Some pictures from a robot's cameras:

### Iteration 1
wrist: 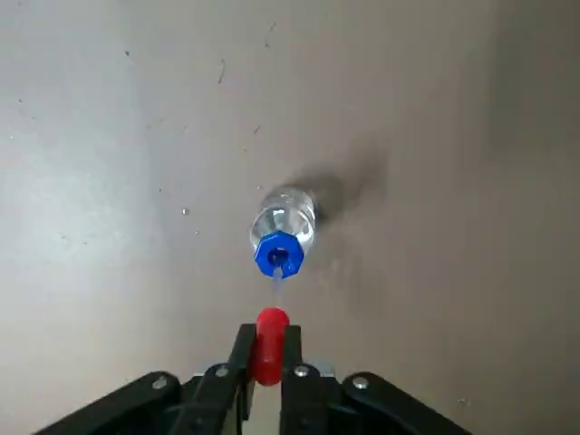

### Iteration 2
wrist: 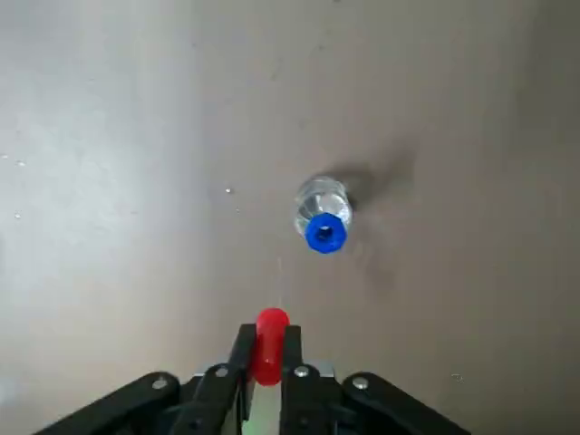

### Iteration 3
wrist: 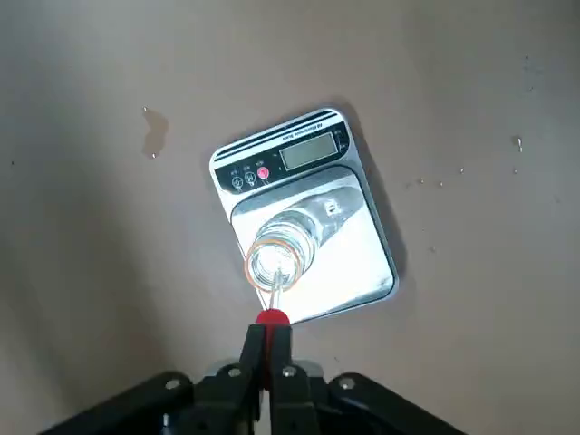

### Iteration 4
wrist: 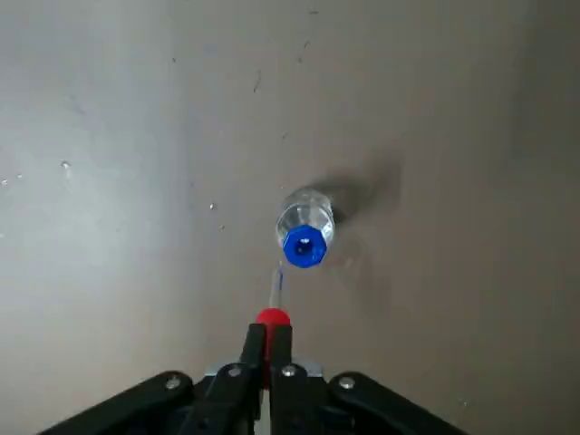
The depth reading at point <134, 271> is 17 inches.
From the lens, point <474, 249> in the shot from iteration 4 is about 16 inches away.
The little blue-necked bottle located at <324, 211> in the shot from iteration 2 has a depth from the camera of 13 inches.
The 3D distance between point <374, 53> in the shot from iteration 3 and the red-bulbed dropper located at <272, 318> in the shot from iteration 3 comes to 11 inches.
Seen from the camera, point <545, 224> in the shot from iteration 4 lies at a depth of 15 inches.
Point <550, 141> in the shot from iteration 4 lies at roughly 14 inches from the camera.
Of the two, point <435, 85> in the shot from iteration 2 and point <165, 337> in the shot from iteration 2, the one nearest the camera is point <435, 85> in the shot from iteration 2.
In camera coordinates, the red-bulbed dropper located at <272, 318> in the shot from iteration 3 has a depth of 6 inches.
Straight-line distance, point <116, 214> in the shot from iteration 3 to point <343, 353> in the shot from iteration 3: 12 inches.
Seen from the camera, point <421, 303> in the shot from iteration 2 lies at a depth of 18 inches.
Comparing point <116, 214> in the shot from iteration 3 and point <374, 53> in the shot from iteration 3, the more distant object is point <116, 214> in the shot from iteration 3.
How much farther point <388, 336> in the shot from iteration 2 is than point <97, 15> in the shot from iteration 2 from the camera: 5 inches.
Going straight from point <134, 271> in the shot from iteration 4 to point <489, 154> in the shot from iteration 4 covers 17 inches.
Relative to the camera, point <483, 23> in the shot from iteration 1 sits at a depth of 12 inches.
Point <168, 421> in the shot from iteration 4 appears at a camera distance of 4 inches.
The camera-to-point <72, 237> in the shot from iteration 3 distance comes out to 17 inches.
